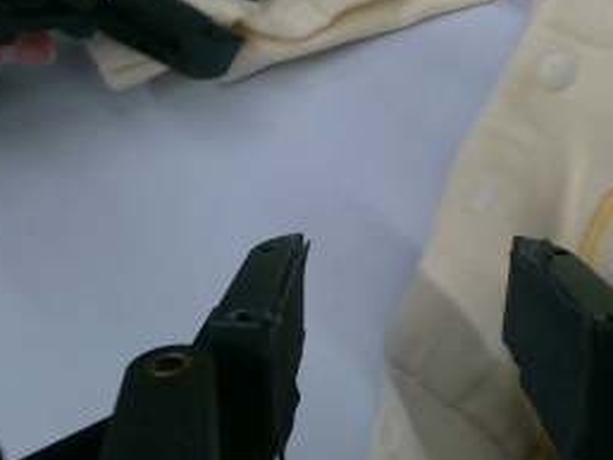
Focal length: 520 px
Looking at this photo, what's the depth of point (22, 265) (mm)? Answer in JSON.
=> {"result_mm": 208}
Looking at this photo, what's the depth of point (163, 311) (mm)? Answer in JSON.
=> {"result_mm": 176}
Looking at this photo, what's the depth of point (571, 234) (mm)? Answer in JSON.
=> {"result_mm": 111}
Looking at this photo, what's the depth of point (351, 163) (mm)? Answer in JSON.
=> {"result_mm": 170}
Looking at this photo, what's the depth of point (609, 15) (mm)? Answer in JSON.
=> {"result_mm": 137}
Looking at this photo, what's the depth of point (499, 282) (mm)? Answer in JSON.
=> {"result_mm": 105}
